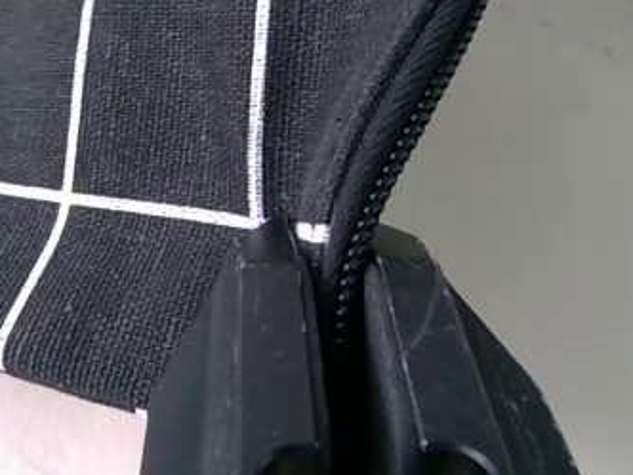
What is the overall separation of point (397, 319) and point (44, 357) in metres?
0.065

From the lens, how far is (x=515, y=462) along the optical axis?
0.063m

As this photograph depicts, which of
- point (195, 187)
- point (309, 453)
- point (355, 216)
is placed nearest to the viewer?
point (309, 453)

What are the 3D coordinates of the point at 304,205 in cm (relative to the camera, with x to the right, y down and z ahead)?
(-0.2, -0.4, 9.2)

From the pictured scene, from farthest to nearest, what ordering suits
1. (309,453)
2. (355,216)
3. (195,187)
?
(195,187), (355,216), (309,453)

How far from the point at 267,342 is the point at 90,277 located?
5.6 centimetres

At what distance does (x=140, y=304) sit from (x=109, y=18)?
0.174ft

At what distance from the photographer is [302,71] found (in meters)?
0.108

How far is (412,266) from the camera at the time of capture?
0.080 meters

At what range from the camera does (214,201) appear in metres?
0.111

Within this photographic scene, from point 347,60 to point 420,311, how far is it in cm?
4.1

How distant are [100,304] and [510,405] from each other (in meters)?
0.068

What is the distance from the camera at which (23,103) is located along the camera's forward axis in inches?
5.26

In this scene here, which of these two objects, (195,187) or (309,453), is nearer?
(309,453)

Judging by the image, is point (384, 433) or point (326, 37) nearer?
point (384, 433)

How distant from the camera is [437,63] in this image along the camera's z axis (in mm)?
86

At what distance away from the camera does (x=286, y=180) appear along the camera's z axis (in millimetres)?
103

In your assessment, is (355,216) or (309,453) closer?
(309,453)

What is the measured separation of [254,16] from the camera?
0.373 feet

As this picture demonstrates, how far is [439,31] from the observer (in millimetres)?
87

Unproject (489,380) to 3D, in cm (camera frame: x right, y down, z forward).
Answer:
(1.5, 1.3, 6.8)

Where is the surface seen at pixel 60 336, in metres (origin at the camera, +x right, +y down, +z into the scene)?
(-0.039, 0.015, 0.113)
